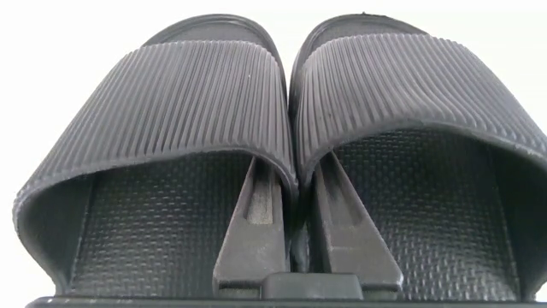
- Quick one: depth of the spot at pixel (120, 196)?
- Looks like 11.7 centimetres.
